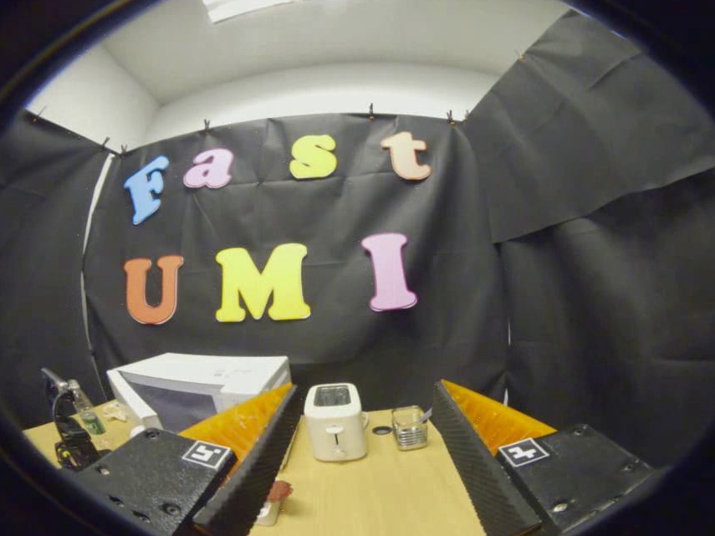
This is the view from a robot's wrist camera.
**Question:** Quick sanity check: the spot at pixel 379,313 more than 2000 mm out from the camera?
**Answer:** No

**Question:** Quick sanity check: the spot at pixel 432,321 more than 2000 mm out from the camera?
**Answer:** No

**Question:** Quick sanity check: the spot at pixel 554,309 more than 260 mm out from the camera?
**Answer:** Yes

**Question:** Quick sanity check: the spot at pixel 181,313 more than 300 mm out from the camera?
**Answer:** Yes

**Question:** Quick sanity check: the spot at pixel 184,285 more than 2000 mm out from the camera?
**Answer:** No

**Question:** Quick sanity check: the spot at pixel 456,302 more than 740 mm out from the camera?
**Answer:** Yes

